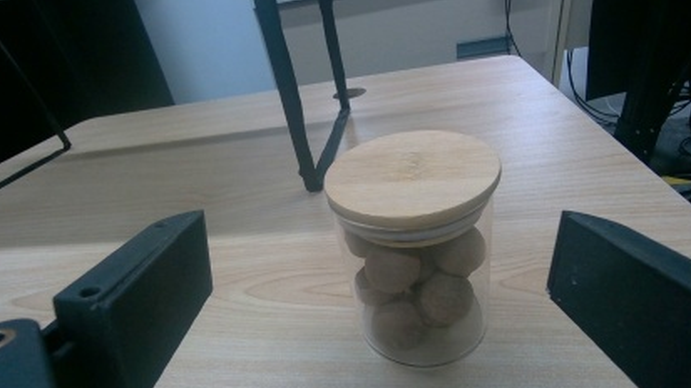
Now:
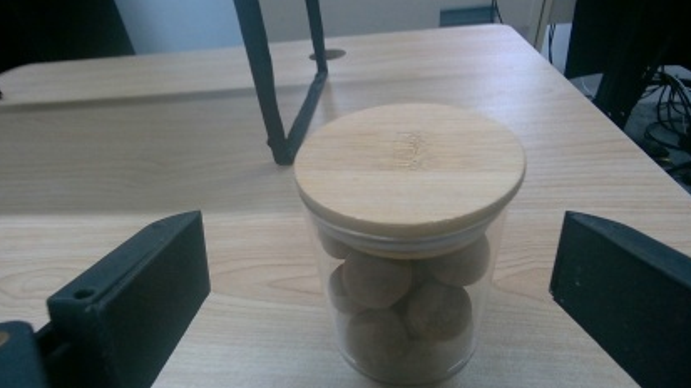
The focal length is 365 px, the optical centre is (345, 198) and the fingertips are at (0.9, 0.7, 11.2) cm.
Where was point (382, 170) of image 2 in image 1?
[390, 181]
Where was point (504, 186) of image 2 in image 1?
[482, 186]
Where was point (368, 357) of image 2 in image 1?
[390, 341]
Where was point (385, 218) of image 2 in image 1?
[391, 213]
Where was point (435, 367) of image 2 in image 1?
[448, 349]
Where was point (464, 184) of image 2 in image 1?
[452, 187]
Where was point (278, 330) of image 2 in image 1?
[314, 326]
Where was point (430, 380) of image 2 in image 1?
[445, 361]
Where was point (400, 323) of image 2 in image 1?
[415, 311]
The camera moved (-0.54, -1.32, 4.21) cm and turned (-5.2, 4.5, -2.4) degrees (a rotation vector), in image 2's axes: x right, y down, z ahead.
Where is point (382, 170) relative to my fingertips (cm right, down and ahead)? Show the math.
Same point in image 1: (390, 181)
Lens distortion: small
Without the rotation = (390, 181) rotated by (5.2, -4.5, 2.4) degrees = (363, 149)
Shift in y = 149 − 170 = -21 px
Pixels from centre = 149 − 198 = -49 px
Depth = (focal length × move down − pixels from centre × move ahead) / shift = (365 × (-1.32) − (-49) × 4.21) / (-21) = (-481.8 − (-206.29)) / (-21) = -275.51 / (-21) = 13.1 cm
Right of the camera = (x − centre x) × depth / focal length = (382 − 345) × 13.1 / 365 = 1.3 cm
Down from the camera = (y − centre y) × depth / focal length = (170 − 198) × 13.1 / 365 = -1.0 cm
From the fingertips = (right, down, depth) − fingertips = (1.3, -1.0, 13.1) − (0.9, 0.7, 11.2) = (0.4, -1.7, 1.9) cm
Would the fingertips close on that exact spot? no
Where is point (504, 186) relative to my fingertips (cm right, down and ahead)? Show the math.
Same point in image 1: (482, 186)
Lens distortion: small
Without the rotation = (482, 186) rotated by (5.2, -4.5, 2.4) degrees = (452, 158)
Shift in x = 452 − 504 = -52 px
Pixels from centre = 452 − 345 = 107 px
Depth = (focal length × move right − pixels from centre × move ahead) / shift = (365 × (-0.54) − 107 × 4.21) / (-52) = (-197.1 − 450.47) / (-52) = -647.57 / (-52) = 12.5 cm
Right of the camera = (x − centre x) × depth / focal length = (504 − 345) × 12.5 / 365 = 5.4 cm
Down from the camera = (y − centre y) × depth / focal length = (186 − 198) × 12.5 / 365 = -0.4 cm
From the fingertips = (right, down, depth) − fingertips = (5.4, -0.4, 12.5) − (0.9, 0.7, 11.2) = (4.5, -1.1, 1.3) cm
Would the fingertips close on that exact spot? maybe
